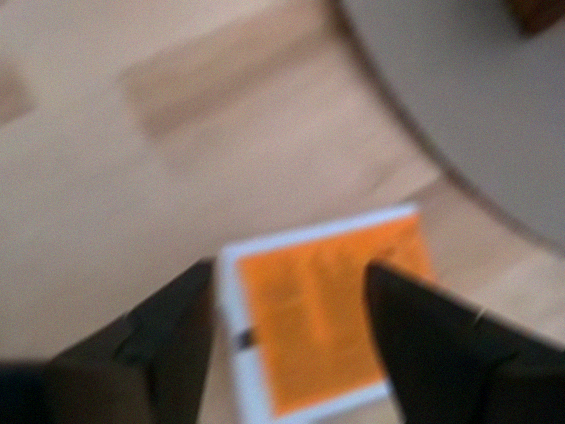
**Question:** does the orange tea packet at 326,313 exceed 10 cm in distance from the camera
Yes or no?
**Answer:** Yes

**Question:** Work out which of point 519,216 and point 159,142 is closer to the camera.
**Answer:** point 159,142

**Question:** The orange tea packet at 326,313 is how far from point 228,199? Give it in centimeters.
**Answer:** 5.5

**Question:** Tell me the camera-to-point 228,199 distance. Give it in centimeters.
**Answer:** 15.2

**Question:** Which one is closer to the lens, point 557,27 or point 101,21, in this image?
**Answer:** point 101,21

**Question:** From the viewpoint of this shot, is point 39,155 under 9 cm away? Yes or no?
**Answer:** No

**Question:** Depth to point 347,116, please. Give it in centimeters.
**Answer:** 16.6

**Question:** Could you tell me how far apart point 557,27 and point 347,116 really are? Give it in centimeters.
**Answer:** 10.8

